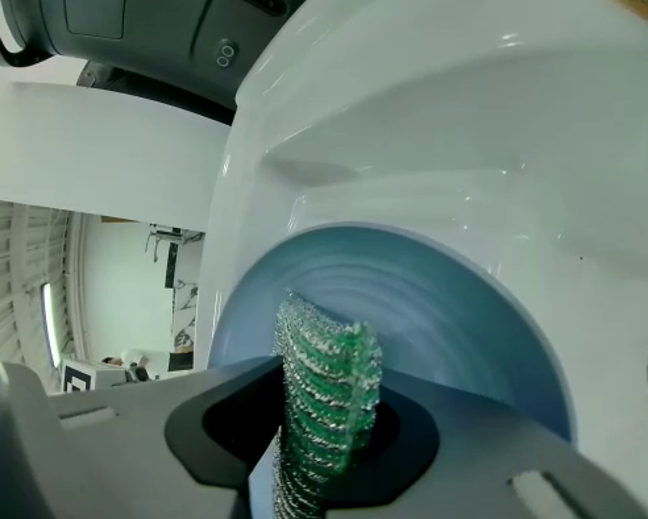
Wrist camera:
Less than 3cm between the lens and the surface at column 461, row 136?
A: No
B: Yes
A
What's the distance from my viewpoint to the surface at column 322, row 107?
A: 15cm
B: 7cm
C: 10cm
C
How much distance separates the camera from the surface at column 217, row 224?
A: 33cm
B: 20cm
B
